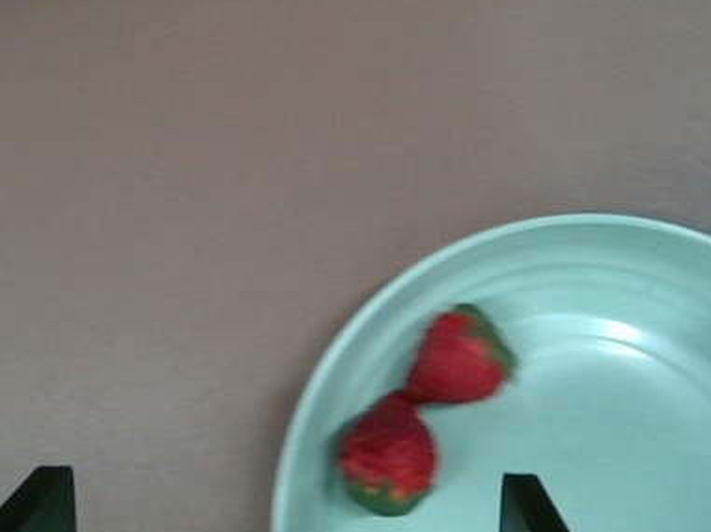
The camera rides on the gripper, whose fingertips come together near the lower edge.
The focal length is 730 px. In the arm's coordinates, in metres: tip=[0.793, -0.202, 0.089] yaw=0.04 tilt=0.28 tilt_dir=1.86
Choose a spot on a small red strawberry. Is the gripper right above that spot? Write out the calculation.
Small red strawberry: pixel (389, 447)
Where the gripper would land: (320, 471)
Error right in the picture ≈ 0.022 m
Error up in the picture ≈ 0.008 m
Picture right, in the arm's axes = (cos(yaw), sin(yaw)) = (cos(0.04), sin(0.04)) = (0.999, 0.040)
Picture up, in the arm's axes = (-sin(yaw), cos(yaw)) = (-0.040, 0.999)
Move = error right · picture right + error up · picture up = 0.022 · (0.999, 0.040) + 0.008 · (-0.040, 0.999) = (0.022, 0.009) m
Target = tip + move = (0.793, -0.202) + (0.022, 0.009) = (0.815, -0.193) m
Length of the move = √(0.022² + 0.009²) = 0.024 m
Lined up (within 0.02 m)? 0.024 ≥ 0.02, so no
